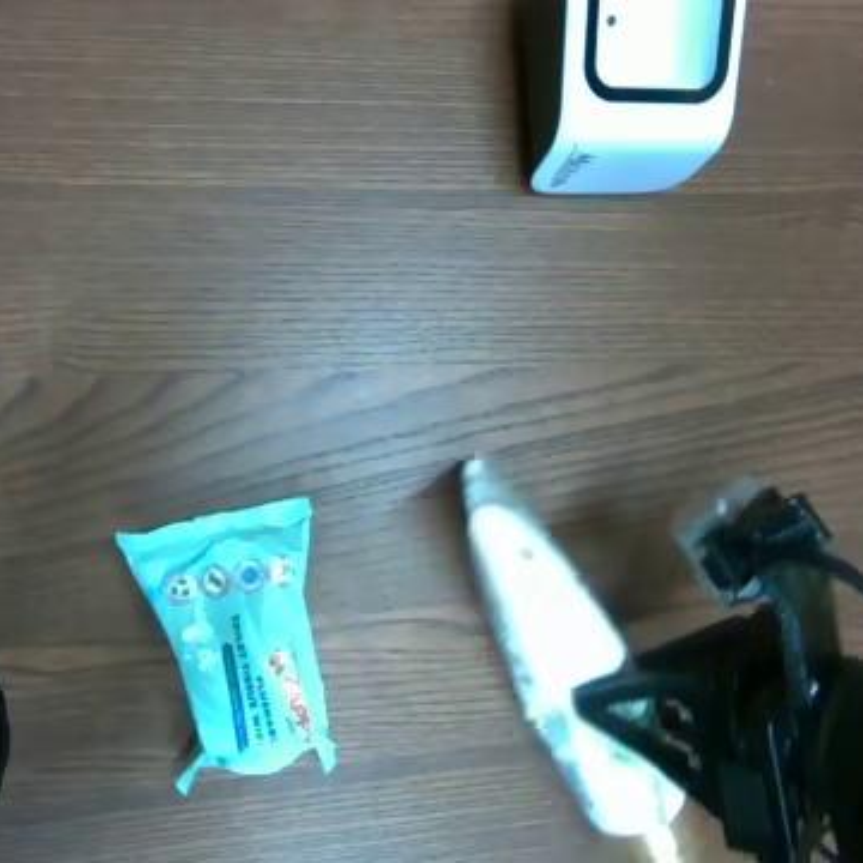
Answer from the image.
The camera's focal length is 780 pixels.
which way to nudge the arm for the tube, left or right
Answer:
Right
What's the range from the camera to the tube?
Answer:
Around 14.4 inches
